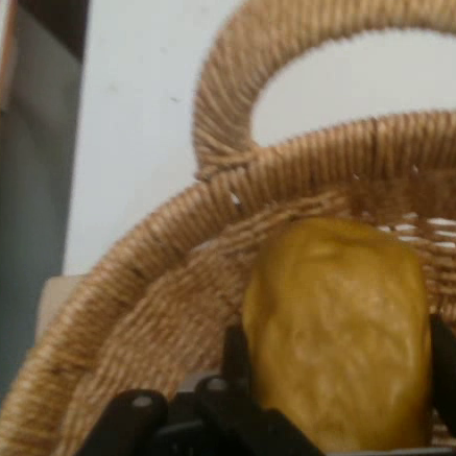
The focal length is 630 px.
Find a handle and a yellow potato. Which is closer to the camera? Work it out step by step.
Handle: pixel (354, 60), depth ~ 29.3 cm
Yellow potato: pixel (338, 331), depth ~ 15.8 cm
Compare the depths: 15.8 < 29.3
Closer: yellow potato
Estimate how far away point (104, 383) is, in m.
0.219
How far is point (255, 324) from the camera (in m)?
0.172
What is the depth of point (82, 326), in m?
0.203
